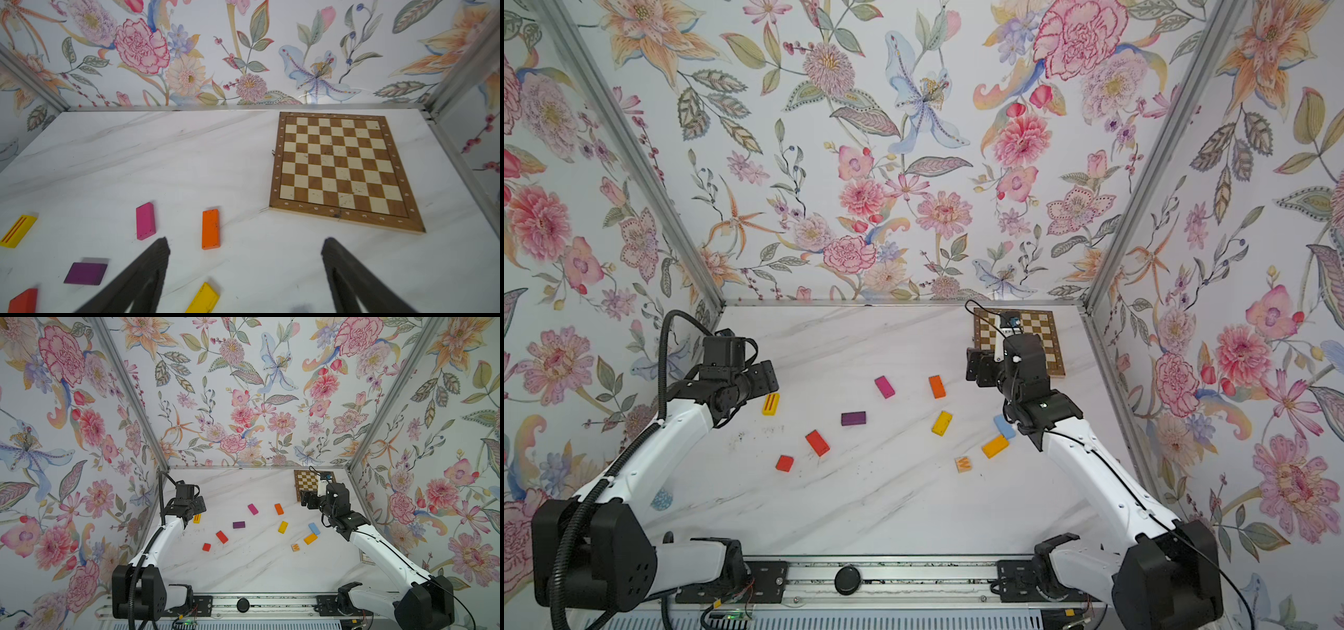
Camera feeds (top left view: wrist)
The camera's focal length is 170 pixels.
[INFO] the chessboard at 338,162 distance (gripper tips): 32.5 centimetres
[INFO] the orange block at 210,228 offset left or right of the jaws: Left by 6.3 centimetres
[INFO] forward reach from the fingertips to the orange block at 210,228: 16.0 centimetres
